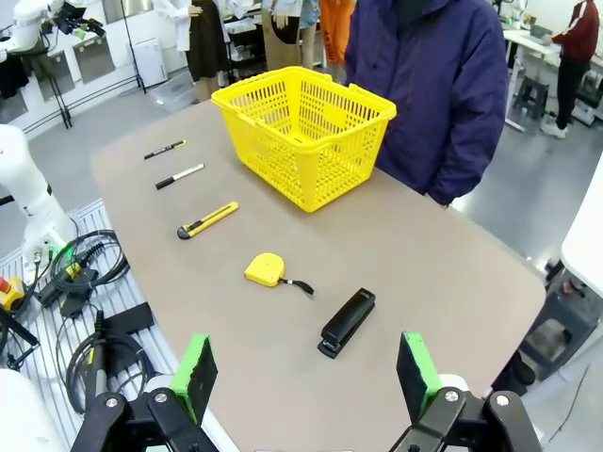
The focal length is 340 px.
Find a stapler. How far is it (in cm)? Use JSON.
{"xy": [348, 323], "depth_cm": 48.6}
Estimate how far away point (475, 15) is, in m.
0.582
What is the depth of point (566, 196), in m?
2.097
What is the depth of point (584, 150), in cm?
255.3
